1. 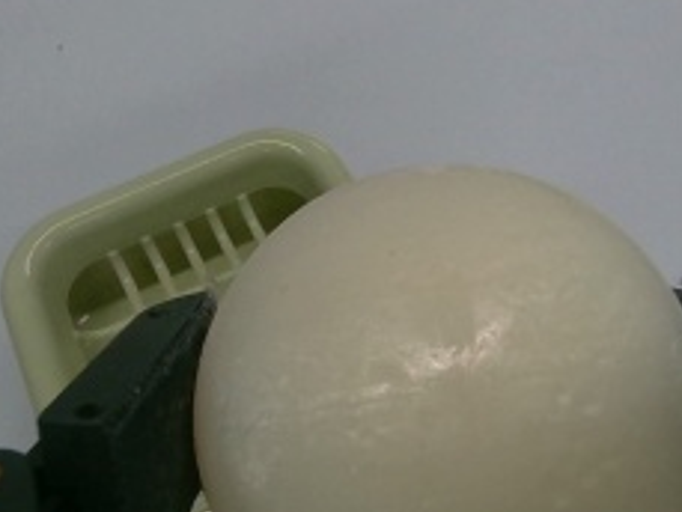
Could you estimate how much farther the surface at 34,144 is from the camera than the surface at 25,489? 5.6 inches.
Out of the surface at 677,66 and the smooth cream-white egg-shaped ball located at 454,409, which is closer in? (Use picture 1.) The smooth cream-white egg-shaped ball located at 454,409.
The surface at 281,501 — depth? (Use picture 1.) 2.7 inches.
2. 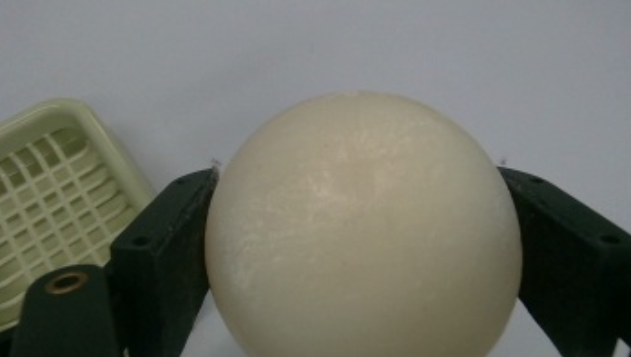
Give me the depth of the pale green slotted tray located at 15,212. 7.1 inches.
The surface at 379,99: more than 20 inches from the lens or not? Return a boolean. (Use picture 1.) False
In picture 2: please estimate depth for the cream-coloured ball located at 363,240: 2.7 inches.
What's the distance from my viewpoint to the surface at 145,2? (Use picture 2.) 10.4 inches.
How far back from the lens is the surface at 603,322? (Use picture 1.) 2.8 inches.
